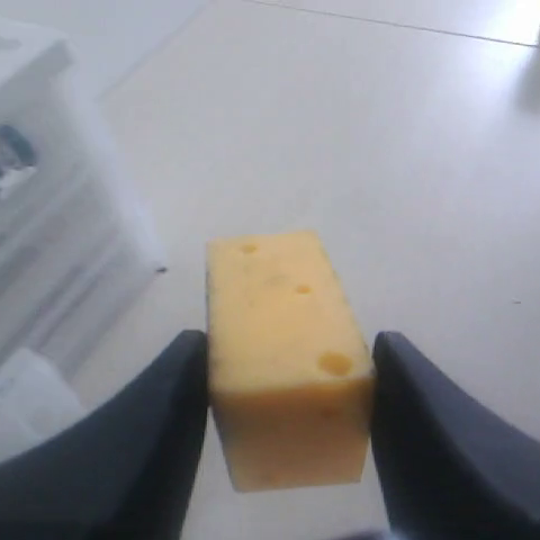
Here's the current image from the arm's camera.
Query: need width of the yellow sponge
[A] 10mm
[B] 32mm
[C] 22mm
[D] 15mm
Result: B
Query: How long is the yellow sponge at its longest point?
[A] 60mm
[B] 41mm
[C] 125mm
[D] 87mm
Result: A
